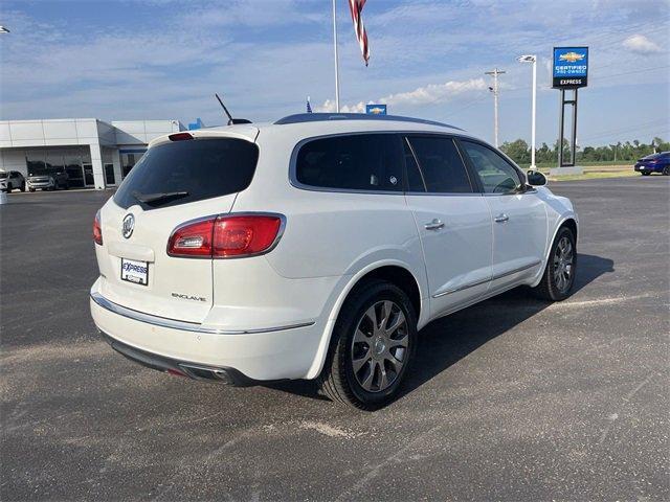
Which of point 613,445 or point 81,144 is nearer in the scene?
point 613,445

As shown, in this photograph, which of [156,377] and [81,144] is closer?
[156,377]

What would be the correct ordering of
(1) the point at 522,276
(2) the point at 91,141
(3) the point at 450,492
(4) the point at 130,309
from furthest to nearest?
1. (2) the point at 91,141
2. (1) the point at 522,276
3. (4) the point at 130,309
4. (3) the point at 450,492

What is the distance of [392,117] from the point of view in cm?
399

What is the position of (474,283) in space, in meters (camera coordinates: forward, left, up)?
(4.20, -1.11, -0.26)

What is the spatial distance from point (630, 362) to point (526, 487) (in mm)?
1960

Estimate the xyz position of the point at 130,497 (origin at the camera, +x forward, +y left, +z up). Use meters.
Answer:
(2.62, 1.01, -1.22)

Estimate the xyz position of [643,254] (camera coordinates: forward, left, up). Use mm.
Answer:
(8047, -4689, -56)

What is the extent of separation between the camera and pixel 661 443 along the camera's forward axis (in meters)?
2.91

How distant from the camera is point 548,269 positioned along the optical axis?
5434 mm

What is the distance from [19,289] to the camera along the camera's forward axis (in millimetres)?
7074

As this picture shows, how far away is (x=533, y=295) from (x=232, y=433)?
3.90m

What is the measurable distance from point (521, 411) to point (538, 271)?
2.22 m

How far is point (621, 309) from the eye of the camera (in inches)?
211

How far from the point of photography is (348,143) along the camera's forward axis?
3.42 metres

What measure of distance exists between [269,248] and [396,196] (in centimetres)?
114

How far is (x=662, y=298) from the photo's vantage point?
18.6 ft

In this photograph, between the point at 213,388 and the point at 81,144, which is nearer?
the point at 213,388

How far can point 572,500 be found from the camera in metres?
2.49

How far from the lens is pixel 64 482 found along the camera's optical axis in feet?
9.05

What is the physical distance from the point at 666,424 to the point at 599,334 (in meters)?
1.59

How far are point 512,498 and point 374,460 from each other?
722mm

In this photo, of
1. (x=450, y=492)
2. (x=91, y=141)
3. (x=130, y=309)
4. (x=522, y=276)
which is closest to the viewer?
(x=450, y=492)
